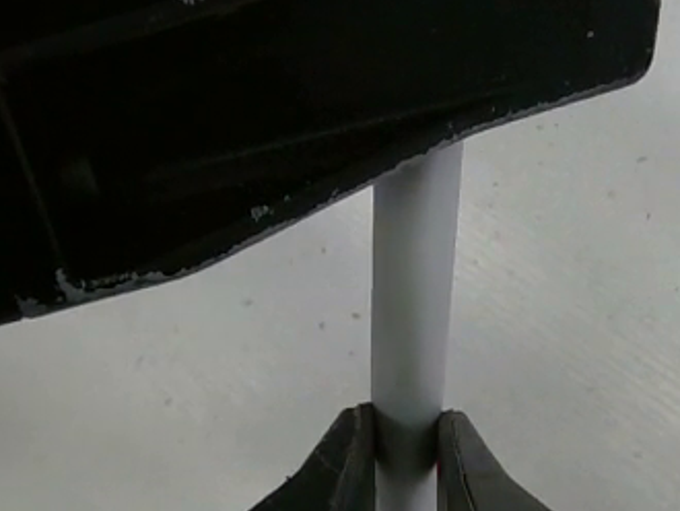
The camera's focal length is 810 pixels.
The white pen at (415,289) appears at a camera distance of 12.2 cm.
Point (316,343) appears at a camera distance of 34.6 cm.
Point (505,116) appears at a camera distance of 9.9 cm.
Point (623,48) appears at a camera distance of 10.1 cm.
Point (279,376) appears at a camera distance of 34.7 cm.
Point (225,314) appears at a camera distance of 36.2 cm.
